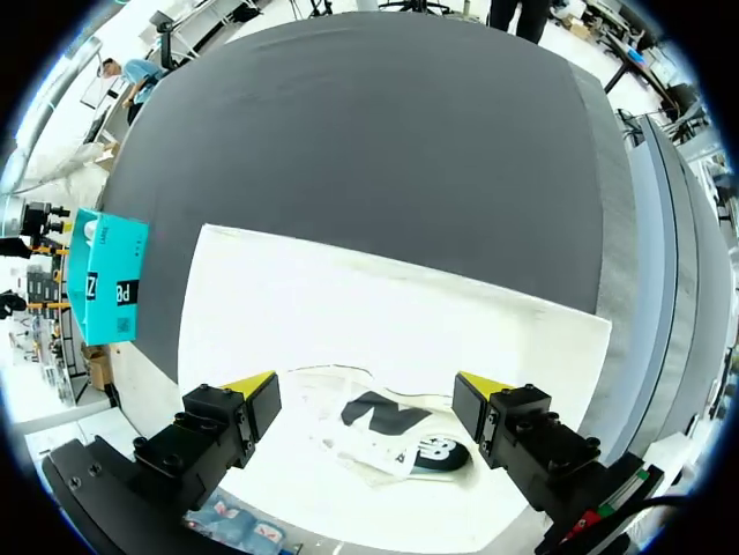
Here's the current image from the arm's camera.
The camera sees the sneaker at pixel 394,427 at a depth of 8.5 inches.
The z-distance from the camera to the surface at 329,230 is 12.2 inches.
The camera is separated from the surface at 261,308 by 12.1 inches.
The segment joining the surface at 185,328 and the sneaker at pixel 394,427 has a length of 9.1 inches.
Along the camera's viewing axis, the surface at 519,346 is 10.4 inches out.
